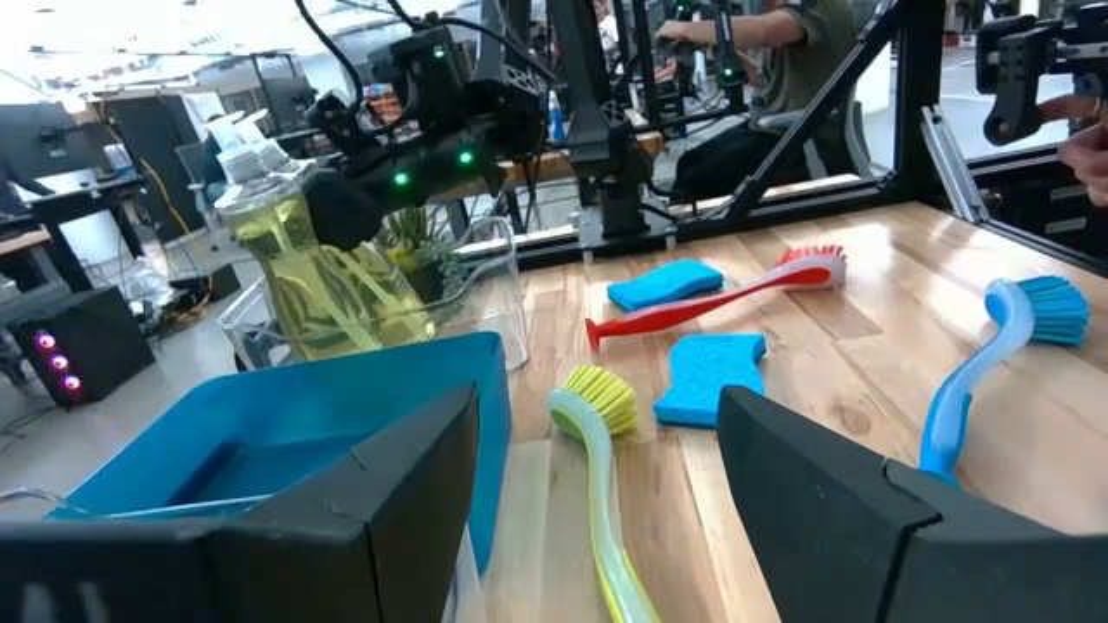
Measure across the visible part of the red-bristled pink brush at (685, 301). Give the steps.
Real size: about 25.6 cm
Endpoints: (587, 328), (845, 259)
Size in pixels = sqrt((845 - 587)^2 + (328 - 259)^2) = 267 px
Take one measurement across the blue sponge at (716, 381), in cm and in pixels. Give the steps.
Real size: about 6.4 cm
Endpoints: (672, 381), (762, 381)
Size in pixels = 762 - 672 = 90 px
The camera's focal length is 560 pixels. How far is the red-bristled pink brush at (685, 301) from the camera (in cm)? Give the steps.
Depth = focal length * real size / size in pixels = 560 * 25.6 / 267 = 53.7 cm
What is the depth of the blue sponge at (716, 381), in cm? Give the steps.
Depth = focal length * real size / size in pixels = 560 * 6.4 / 90 = 39.8 cm
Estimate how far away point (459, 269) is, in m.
0.695
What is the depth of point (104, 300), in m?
3.096
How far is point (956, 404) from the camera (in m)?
0.323
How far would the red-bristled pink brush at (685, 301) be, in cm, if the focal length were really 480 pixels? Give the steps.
Depth = focal length * real size / size in pixels = 480 * 25.6 / 267 = 46.0 cm
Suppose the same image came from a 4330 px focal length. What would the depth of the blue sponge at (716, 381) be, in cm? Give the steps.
Depth = focal length * real size / size in pixels = 4330 * 6.4 / 90 = 307.9 cm
